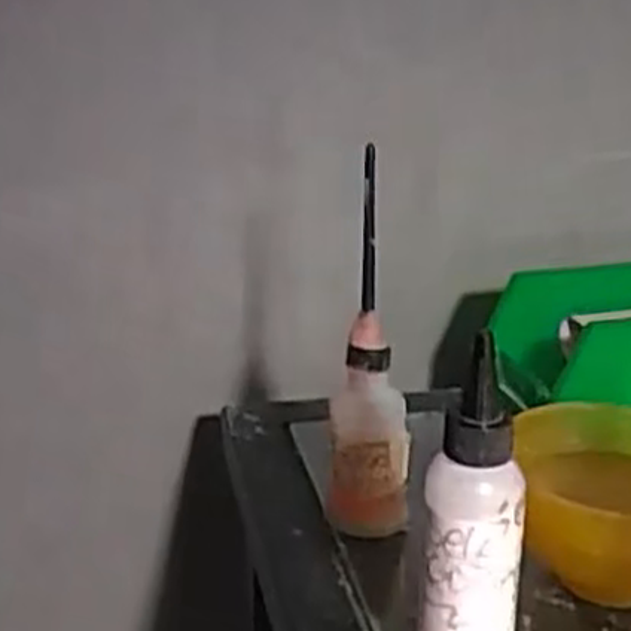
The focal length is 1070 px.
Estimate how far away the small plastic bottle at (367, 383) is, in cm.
52.7
